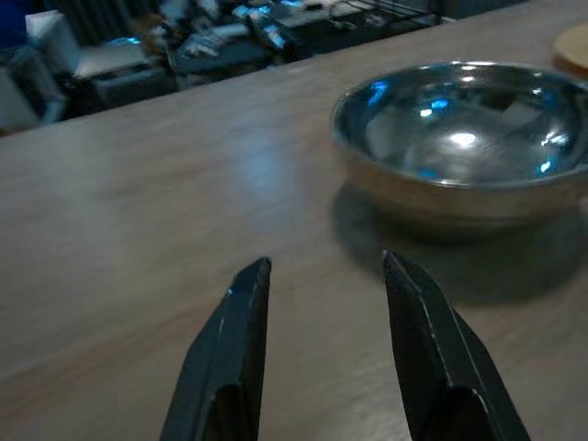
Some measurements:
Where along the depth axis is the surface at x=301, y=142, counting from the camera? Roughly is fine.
about 14 in
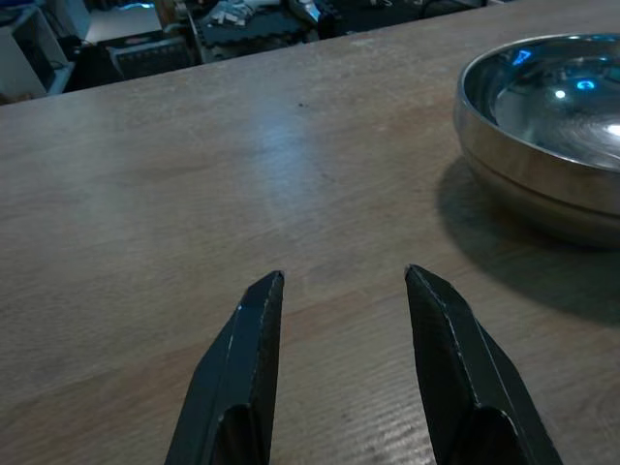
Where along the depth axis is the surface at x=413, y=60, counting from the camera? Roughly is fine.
about 17 in
